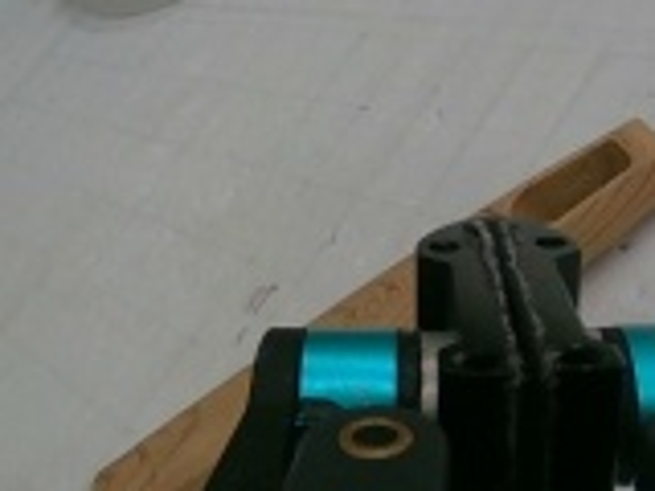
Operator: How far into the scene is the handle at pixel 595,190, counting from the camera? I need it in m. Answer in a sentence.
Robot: The camera is separated from the handle at pixel 595,190 by 0.156m.
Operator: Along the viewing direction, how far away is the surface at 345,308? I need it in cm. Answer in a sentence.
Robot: Looking through the camera, the surface at 345,308 is about 16.1cm away.
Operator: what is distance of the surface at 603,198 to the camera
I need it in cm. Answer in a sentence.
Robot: The estimated depth of the surface at 603,198 from the camera is 14.8cm.
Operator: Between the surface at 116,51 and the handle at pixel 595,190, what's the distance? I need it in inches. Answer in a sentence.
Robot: The segment joining the surface at 116,51 and the handle at pixel 595,190 has a length of 9.0in.
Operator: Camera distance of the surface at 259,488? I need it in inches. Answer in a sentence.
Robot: The estimated depth of the surface at 259,488 from the camera is 2.9in.
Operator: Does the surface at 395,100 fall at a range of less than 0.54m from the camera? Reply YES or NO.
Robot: YES
